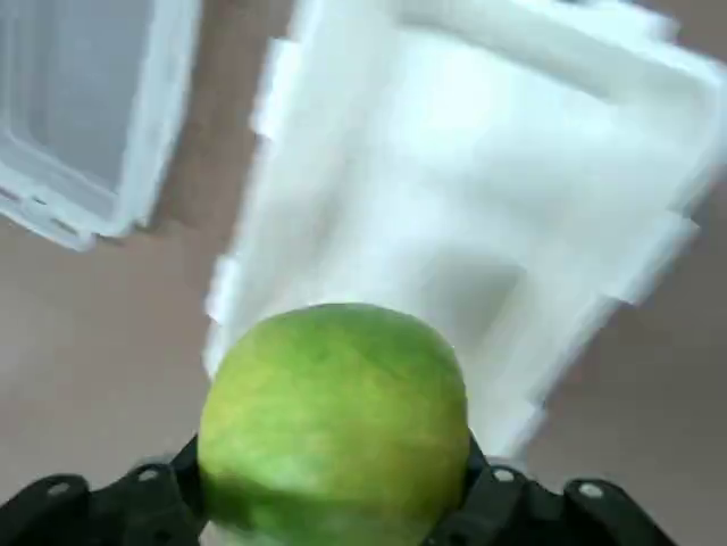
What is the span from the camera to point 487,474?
0.333 feet

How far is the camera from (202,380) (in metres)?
0.377

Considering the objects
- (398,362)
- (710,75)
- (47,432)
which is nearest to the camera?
(398,362)

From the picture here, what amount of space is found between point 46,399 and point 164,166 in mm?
305

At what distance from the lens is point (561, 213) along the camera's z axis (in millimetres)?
250

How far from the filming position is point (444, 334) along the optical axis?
0.299 meters

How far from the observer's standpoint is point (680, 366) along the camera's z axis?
274 mm

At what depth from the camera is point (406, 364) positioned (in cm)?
10.8

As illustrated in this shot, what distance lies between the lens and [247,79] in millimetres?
270

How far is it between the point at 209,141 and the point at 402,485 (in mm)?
262

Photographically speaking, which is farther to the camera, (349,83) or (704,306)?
(704,306)

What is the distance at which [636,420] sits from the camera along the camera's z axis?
295mm

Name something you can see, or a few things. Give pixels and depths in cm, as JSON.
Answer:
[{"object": "white box", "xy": [489, 193], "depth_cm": 25.8}, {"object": "apple", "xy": [335, 410], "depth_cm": 9.9}]

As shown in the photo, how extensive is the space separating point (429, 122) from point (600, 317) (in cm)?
16.0

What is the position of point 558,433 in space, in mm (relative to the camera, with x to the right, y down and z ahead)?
(138, 110, 313)

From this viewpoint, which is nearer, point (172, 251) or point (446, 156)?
point (446, 156)

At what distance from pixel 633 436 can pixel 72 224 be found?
0.420 metres

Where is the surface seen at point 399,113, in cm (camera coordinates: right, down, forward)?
(1.9, -9.5, 25.2)
